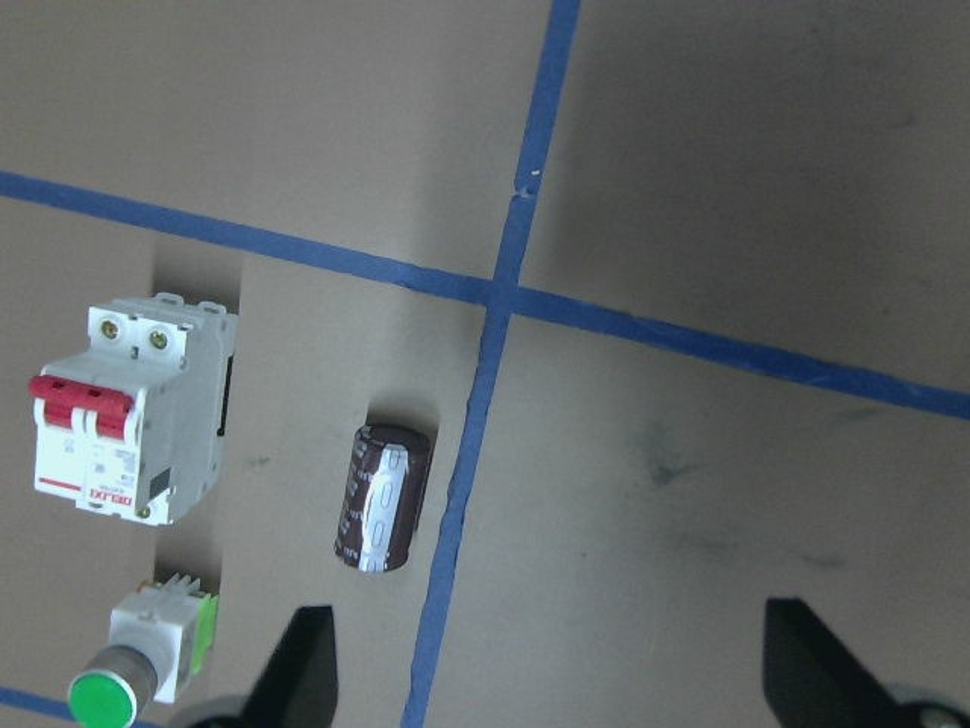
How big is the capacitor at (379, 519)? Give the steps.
Real span ≈ 5.6 cm
Edges: (370, 571), (396, 426)
Span in the image = √((396 - 370)² + (571 - 426)²) = 147 px
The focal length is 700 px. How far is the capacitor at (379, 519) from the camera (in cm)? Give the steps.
Depth = focal length · real span / span in the image = 700 · 5.6 / 147 = 26.7 cm
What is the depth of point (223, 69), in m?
0.265
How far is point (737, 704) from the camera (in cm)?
30.6
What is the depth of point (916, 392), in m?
0.271
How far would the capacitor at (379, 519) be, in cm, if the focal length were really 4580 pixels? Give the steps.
Depth = focal length · real span / span in the image = 4580 · 5.6 / 147 = 174.5 cm
